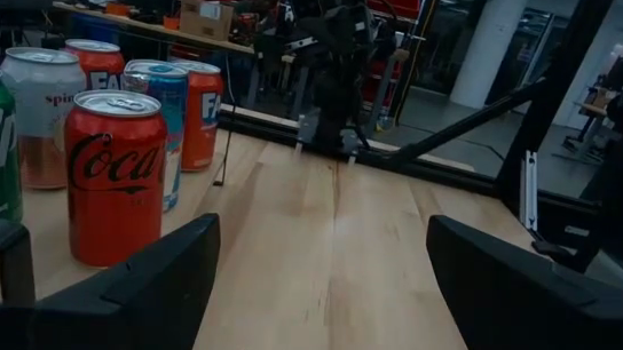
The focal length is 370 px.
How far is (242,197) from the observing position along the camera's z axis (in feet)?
1.663

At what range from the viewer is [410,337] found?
13.68 inches

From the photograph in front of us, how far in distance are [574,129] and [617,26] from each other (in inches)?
48.37

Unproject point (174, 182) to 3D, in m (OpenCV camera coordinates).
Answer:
(-0.131, 0.007, 0.348)

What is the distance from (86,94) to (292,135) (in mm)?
531

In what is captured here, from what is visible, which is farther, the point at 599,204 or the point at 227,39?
the point at 227,39

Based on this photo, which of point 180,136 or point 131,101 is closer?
point 131,101

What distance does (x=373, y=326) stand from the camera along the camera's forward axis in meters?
0.349

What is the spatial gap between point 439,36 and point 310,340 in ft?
17.215

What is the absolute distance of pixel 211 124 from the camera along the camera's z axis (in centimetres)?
41.9

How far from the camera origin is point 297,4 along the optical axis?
0.551m

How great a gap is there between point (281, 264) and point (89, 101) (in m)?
0.246

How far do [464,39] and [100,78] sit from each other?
208.76 inches

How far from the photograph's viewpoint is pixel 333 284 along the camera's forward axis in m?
0.389

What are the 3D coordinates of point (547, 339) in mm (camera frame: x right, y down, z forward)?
(41, 29, 66)

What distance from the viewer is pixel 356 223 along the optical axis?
520mm

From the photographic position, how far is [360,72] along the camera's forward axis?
2.110 feet

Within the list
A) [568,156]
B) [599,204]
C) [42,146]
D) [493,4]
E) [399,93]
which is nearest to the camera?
[42,146]

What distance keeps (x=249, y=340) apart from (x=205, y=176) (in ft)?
0.670

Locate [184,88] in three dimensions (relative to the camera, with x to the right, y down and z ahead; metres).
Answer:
(-0.110, -0.075, 0.316)

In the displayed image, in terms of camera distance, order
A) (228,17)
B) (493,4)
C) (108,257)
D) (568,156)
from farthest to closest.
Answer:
1. (493,4)
2. (568,156)
3. (228,17)
4. (108,257)

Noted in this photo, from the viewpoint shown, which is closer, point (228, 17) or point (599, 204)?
point (599, 204)

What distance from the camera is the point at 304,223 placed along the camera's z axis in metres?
0.485
